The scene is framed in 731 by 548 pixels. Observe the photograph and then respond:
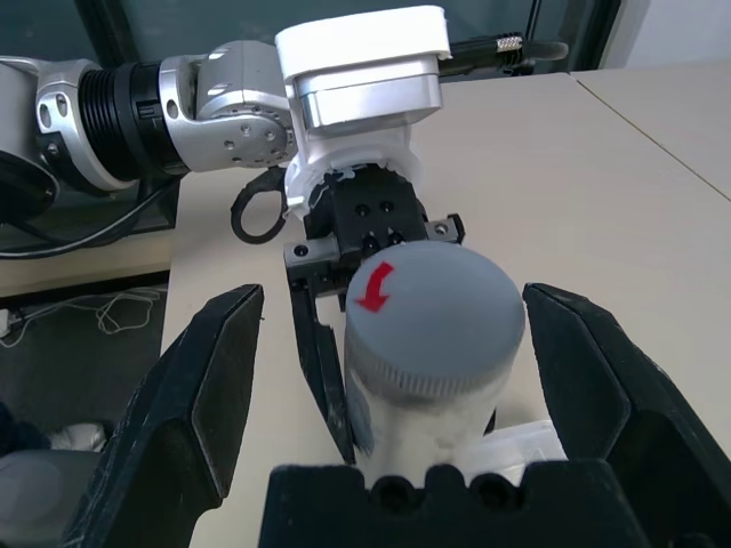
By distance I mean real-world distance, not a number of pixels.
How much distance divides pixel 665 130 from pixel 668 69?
0.279 meters

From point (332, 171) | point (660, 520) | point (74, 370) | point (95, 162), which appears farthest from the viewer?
point (74, 370)

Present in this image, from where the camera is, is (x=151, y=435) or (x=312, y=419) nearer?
(x=151, y=435)

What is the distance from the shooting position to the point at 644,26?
1.394 metres

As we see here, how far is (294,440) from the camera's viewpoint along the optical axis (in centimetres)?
31.1

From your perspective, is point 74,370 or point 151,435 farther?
point 74,370

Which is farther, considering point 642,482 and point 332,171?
point 332,171

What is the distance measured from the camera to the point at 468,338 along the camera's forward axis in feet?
0.413

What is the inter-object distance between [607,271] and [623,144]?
0.280 m

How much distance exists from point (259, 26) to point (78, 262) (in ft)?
2.721

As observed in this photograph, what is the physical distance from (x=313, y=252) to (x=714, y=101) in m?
0.837

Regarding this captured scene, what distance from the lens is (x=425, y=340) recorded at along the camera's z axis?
12.6 cm

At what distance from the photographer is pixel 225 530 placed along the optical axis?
0.883 feet

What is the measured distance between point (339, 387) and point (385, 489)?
0.121 metres

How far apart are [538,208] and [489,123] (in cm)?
21.1

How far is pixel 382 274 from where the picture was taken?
14.3 cm

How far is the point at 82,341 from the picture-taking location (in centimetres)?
113.0

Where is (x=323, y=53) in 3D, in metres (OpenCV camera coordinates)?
(-0.012, -0.076, 0.156)

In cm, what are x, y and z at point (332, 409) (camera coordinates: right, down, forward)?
(-1.0, 5.4, 17.9)

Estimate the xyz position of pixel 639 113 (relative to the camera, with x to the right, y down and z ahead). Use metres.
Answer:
(0.432, -0.245, 0.686)

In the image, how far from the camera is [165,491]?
0.256ft

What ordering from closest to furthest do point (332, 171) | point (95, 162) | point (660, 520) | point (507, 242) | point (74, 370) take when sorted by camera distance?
point (660, 520), point (332, 171), point (95, 162), point (507, 242), point (74, 370)

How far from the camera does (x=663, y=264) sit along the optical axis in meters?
0.442
